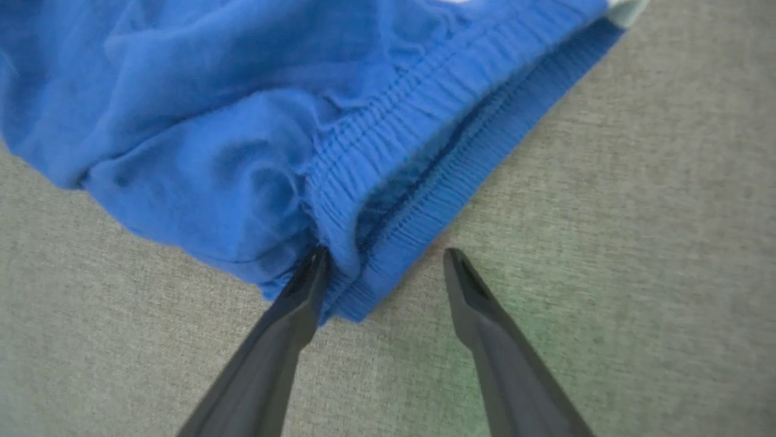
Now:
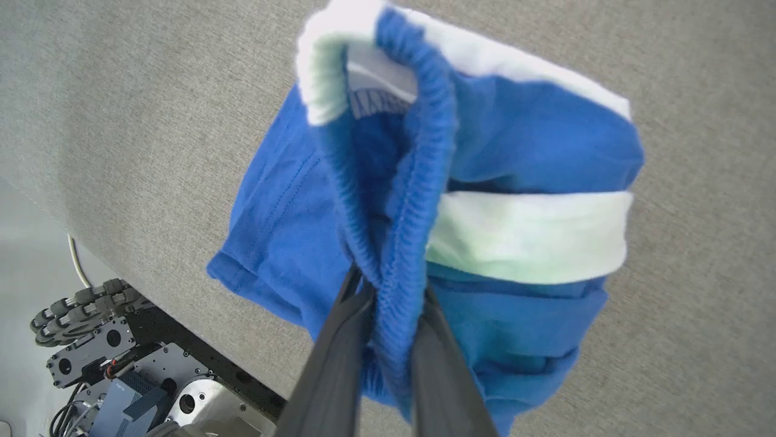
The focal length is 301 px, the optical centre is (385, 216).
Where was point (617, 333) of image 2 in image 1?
[598, 321]
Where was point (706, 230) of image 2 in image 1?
[657, 129]
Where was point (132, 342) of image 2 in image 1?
out of view
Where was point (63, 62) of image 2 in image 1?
out of view
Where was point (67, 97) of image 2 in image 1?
out of view
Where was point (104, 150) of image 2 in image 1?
out of view
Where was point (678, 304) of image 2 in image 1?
[666, 246]
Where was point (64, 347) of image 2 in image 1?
out of view
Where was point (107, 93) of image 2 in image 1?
out of view
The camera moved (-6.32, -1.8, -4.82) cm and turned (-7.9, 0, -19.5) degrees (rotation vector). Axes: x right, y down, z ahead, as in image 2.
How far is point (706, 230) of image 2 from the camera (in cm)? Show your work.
In image 1: (657, 129)
Lens distortion: too large to triangulate
Depth ≈ 14.7 cm
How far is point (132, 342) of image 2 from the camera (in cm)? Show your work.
In image 1: out of view, so can't triangulate
Depth ≈ 40.2 cm
